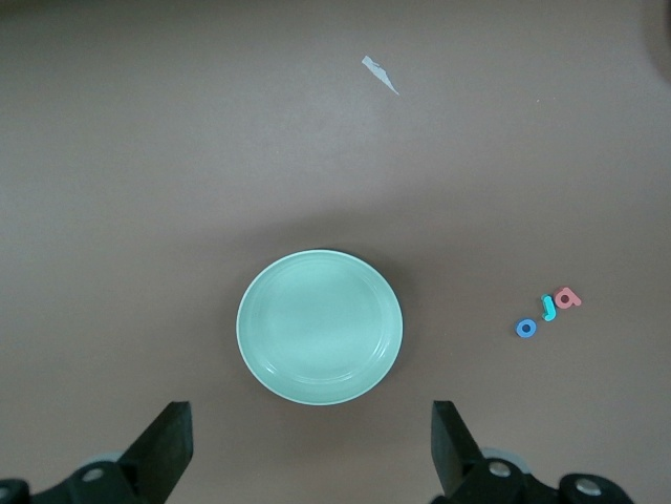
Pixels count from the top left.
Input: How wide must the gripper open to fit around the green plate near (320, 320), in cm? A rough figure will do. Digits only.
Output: 20
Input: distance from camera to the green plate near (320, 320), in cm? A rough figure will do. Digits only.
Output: 51
